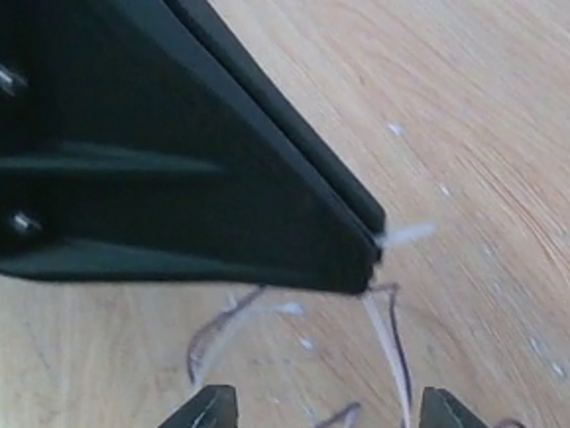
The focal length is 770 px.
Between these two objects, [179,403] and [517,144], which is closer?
[179,403]

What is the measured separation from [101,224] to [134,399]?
0.640 ft

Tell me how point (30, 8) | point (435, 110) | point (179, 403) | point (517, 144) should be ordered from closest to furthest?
point (30, 8) → point (179, 403) → point (517, 144) → point (435, 110)

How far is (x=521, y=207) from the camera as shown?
15.69 inches

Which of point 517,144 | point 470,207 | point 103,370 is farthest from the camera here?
point 517,144

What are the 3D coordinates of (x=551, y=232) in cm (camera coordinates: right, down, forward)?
(13.4, 0.9, 38.1)

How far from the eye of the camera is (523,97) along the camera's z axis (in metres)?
0.475

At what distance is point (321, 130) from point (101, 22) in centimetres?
33.9

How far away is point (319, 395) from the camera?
0.325 meters

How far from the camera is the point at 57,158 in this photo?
157mm

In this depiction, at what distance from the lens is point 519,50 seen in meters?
0.518

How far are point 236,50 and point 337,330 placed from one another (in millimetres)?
216

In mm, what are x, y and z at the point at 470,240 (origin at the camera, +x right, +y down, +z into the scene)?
(94, 13, 385)

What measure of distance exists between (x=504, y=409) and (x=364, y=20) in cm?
35.5

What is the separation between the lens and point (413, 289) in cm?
36.5

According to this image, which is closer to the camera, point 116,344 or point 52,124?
point 52,124

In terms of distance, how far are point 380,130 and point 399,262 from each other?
11.5cm

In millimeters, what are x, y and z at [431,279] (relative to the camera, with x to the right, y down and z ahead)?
(71, 32, 368)

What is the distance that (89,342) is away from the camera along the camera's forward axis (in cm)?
37.3

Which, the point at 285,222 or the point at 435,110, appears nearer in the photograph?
the point at 285,222

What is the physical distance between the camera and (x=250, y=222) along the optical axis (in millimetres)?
161

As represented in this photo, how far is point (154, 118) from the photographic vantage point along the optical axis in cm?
15.5

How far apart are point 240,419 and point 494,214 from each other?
0.171m
